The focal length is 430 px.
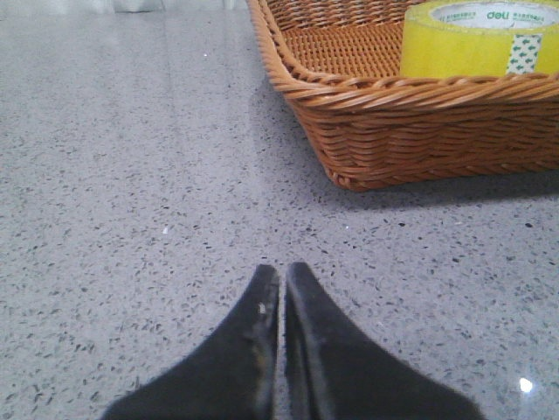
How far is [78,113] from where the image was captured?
0.32 meters

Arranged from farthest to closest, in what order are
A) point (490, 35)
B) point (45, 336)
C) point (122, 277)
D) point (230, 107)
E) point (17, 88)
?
point (17, 88)
point (230, 107)
point (490, 35)
point (122, 277)
point (45, 336)

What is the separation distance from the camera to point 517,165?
0.23 m

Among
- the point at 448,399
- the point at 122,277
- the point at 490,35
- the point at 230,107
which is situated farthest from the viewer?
the point at 230,107

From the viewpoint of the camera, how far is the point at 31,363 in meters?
0.15

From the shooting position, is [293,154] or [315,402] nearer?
[315,402]

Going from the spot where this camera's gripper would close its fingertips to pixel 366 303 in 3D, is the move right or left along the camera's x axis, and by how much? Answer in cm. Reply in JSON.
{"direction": "right", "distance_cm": 3.4}

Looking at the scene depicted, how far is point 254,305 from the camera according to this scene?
0.286ft

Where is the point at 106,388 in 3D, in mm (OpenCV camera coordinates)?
(-57, 64, 142)

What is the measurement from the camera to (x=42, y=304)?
0.17 metres

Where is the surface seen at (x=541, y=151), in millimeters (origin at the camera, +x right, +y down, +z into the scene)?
(131, -20, 217)

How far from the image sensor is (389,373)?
0.06 m

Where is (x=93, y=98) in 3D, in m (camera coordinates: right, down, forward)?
(-0.148, -0.074, 0.344)

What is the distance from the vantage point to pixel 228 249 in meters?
0.19

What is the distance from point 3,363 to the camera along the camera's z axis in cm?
15.0

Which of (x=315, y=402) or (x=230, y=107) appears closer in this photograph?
(x=315, y=402)

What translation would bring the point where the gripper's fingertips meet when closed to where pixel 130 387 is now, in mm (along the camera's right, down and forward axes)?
(-48, 31, 26)

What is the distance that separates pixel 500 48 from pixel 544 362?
0.16 m

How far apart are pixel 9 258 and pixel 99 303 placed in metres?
0.06

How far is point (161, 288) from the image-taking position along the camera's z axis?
0.18m

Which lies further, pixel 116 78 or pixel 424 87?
pixel 116 78

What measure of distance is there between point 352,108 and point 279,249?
7.0cm

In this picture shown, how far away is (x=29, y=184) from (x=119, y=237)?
80mm

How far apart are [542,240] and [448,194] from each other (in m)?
0.05

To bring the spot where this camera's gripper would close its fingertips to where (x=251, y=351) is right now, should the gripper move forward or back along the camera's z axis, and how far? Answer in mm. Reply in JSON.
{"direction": "back", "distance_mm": 47}

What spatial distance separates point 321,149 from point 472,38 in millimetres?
107

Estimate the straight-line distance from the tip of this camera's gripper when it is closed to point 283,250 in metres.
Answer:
0.08
